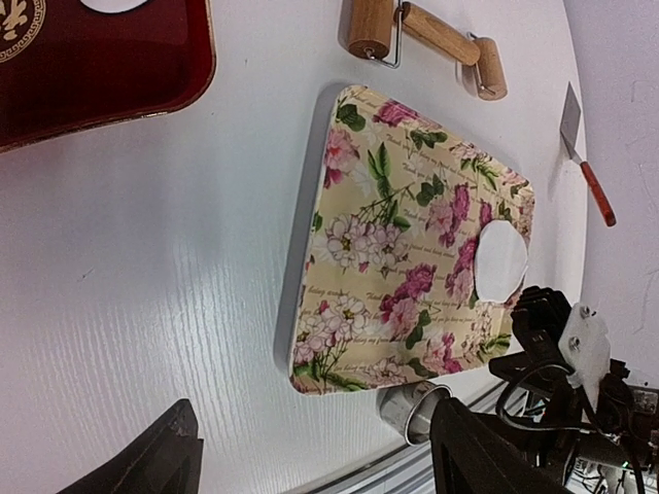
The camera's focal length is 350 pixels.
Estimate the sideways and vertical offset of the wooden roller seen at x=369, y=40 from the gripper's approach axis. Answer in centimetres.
In the gripper's frame, pointing the fingers straight at the wooden roller seen at x=369, y=40 calls for a shift of 3.2 cm right and 11.9 cm up.
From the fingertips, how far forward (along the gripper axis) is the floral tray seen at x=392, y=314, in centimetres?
It's 15.6 cm.
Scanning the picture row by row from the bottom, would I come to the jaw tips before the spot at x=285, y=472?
No.
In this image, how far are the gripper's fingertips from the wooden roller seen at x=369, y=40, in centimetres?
Around 22.2 cm, I'd say.
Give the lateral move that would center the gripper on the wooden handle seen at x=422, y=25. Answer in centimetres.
Estimate: 8.0 cm right.
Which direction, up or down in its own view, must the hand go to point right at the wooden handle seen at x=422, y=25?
Shift up, then it points at the wooden handle seen at x=422, y=25.
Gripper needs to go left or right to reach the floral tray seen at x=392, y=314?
From what I can see, right.
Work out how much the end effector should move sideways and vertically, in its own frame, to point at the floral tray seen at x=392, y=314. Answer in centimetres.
To center the floral tray seen at x=392, y=314 on the tool axis, the gripper moves 5.6 cm right and 8.1 cm down.
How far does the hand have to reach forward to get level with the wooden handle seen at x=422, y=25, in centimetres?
About 22.6 cm.
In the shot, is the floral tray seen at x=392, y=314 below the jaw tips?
No.
